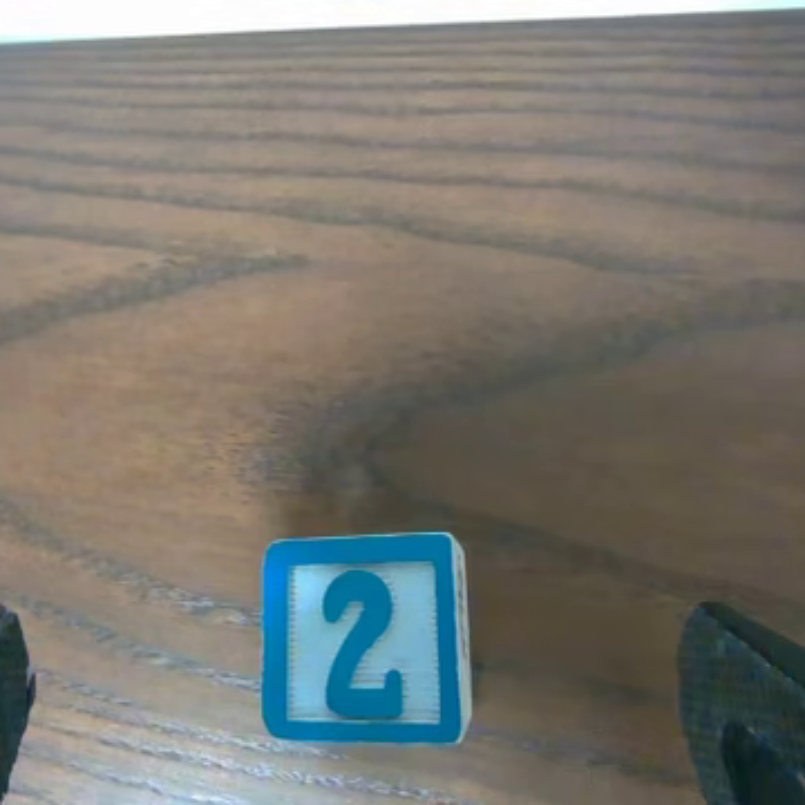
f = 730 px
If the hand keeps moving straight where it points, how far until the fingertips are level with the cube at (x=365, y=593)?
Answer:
1.5 cm
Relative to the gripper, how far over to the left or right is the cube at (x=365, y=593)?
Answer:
Right: 0.4 cm
